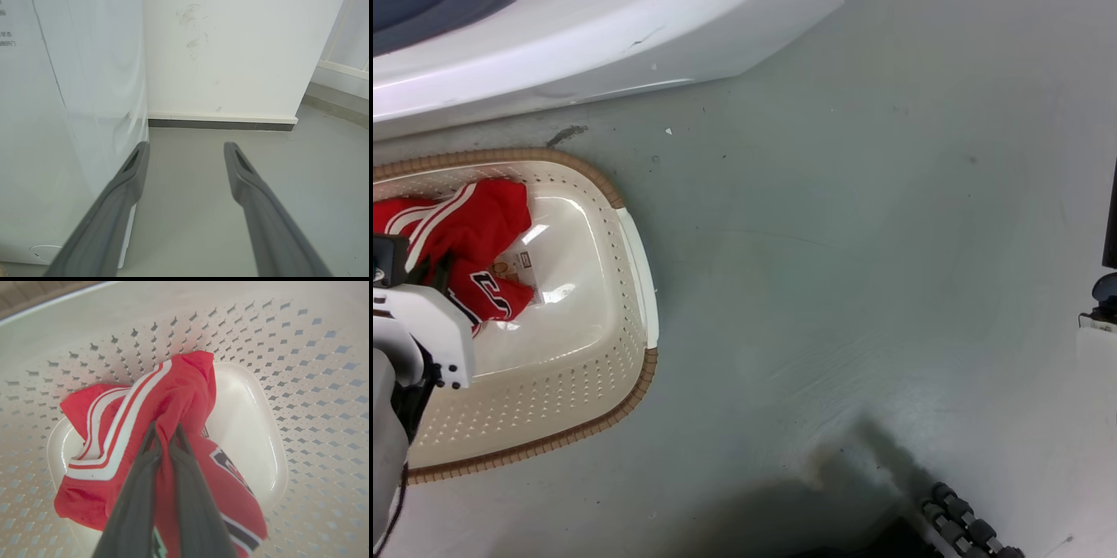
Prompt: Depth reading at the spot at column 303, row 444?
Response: 21.3 cm

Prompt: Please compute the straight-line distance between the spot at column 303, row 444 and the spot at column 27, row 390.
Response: 26.2 cm

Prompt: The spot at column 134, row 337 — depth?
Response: 12.5 cm

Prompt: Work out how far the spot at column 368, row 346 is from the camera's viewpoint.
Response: 12.9 cm

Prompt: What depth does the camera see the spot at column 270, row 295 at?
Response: 12.1 cm

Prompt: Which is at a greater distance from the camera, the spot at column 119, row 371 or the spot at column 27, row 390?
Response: The spot at column 119, row 371

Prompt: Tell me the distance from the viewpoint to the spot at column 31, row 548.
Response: 13.7 cm

